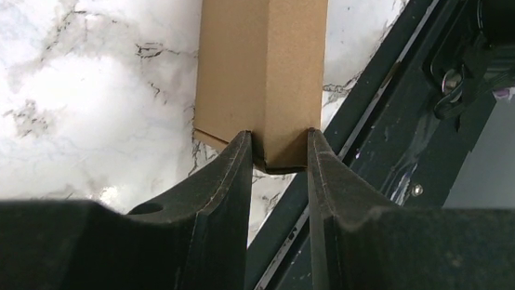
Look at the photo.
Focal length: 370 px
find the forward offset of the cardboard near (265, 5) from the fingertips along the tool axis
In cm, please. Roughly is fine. 3 cm
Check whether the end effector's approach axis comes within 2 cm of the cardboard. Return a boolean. false
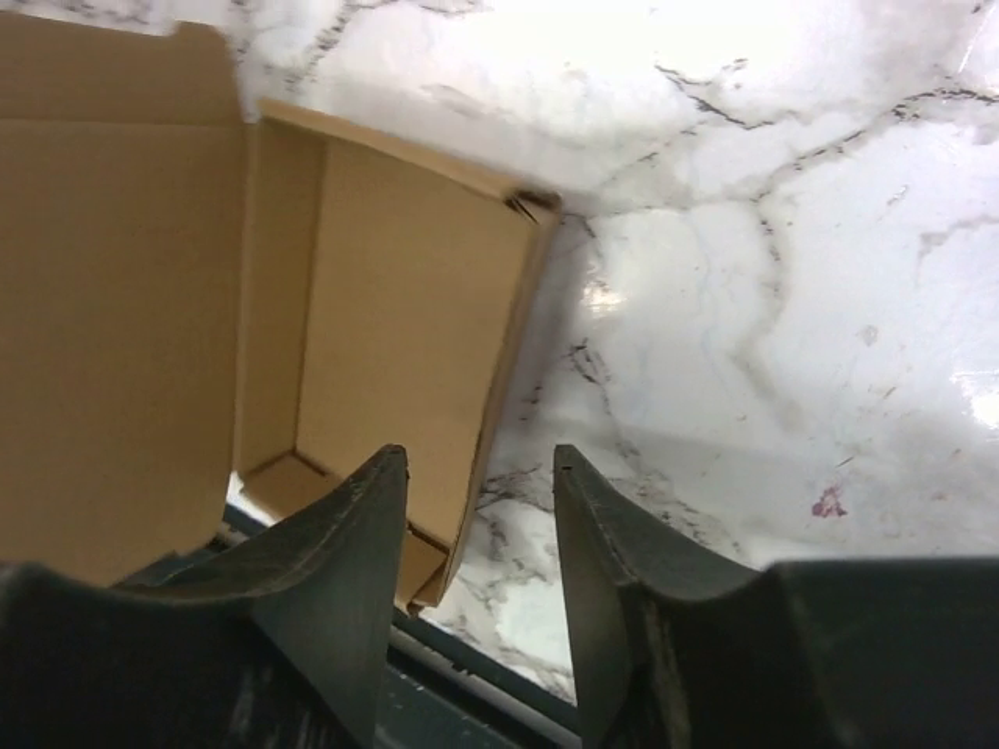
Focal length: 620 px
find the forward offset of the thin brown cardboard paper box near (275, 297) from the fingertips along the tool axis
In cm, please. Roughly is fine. 6 cm
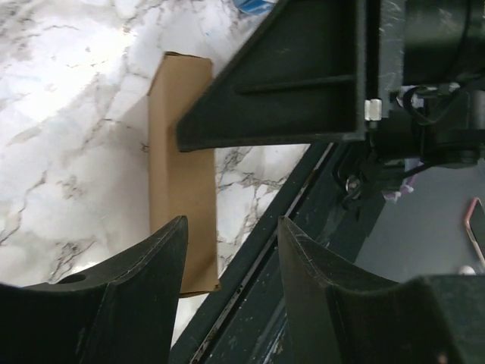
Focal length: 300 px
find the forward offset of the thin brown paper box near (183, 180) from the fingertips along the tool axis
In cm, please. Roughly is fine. 2 cm
